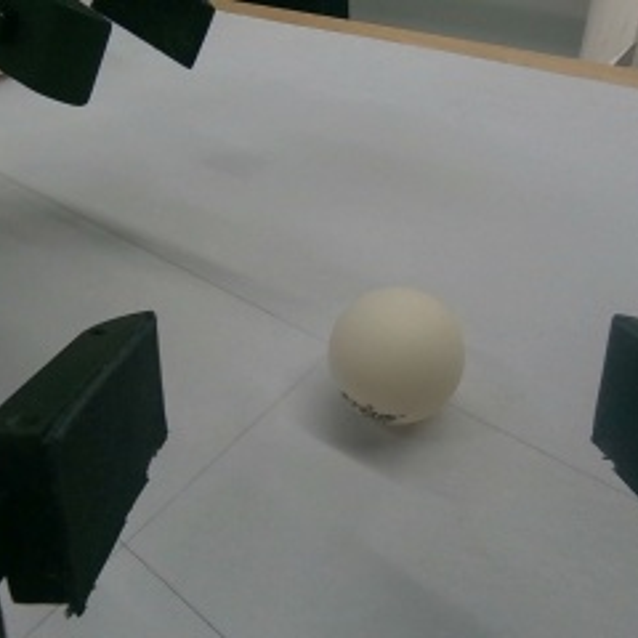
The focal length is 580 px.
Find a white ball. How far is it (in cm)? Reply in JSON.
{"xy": [394, 336], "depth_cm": 15.6}
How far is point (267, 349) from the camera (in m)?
0.206
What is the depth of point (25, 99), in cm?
39.0
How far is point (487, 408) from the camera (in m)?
0.183
